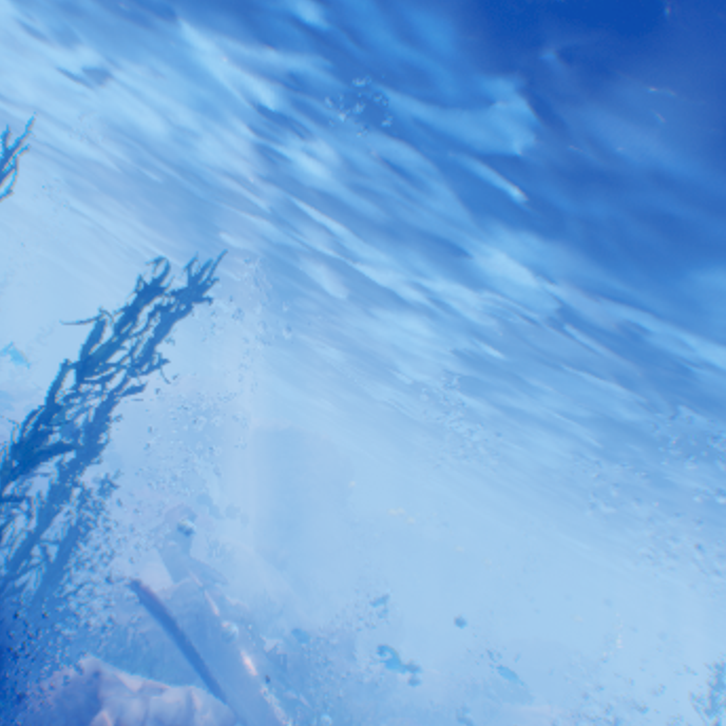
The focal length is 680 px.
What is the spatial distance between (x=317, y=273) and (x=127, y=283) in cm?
2576

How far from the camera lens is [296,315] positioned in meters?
30.1

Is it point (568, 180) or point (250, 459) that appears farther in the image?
point (250, 459)

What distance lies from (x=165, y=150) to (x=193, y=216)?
14.9 feet

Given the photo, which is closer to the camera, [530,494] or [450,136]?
[450,136]

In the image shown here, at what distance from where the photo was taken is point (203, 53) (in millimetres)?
13998

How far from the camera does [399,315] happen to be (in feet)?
76.4

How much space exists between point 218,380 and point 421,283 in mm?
28144

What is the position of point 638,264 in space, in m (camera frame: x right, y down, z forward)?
(5.05, -1.79, 13.90)

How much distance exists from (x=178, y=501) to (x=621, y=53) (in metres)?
28.3

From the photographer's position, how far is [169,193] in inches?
906

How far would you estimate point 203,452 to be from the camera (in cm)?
3985

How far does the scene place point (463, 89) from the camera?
11.5 metres

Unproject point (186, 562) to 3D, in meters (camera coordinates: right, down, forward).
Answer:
(-5.88, 6.60, 21.21)

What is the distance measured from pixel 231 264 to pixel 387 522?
30.8m

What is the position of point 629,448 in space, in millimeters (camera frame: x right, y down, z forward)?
(8877, 3039, 24608)

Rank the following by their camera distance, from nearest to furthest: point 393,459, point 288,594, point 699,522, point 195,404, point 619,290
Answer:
1. point 619,290
2. point 699,522
3. point 288,594
4. point 195,404
5. point 393,459

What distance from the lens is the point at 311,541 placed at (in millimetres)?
41003

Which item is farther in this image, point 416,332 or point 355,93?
point 416,332

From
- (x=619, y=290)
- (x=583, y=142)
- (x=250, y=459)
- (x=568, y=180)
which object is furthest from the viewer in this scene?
(x=250, y=459)

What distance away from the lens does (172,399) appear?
37.5 meters

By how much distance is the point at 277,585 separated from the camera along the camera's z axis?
31.7m

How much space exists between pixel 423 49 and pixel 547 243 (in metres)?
5.18
